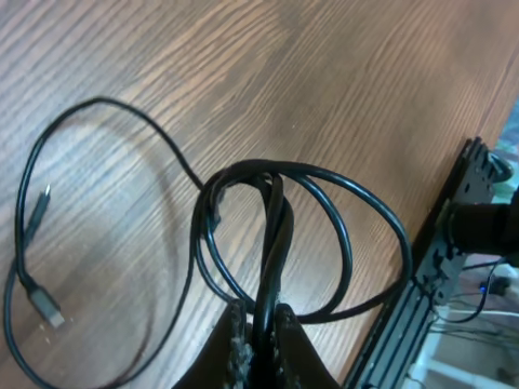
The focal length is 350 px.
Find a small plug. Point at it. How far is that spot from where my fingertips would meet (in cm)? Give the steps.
Where the fingertips would meet: at (263, 319), depth ≈ 9.5 cm
Small plug: at (45, 306), depth ≈ 26.4 cm
Forward = object depth - fingertip depth = 26.4 - 9.5 = 16.9 cm
Right of the fingertips ≈ -16.6 cm
Down from the fingertips ≈ 5.1 cm
Distance = √(forward² + right² + down²) = √(16.9² + (-16.6)² + 5.1²) = 24.2 cm
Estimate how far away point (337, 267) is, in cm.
39.7
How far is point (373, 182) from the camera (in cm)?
43.0
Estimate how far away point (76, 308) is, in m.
0.273
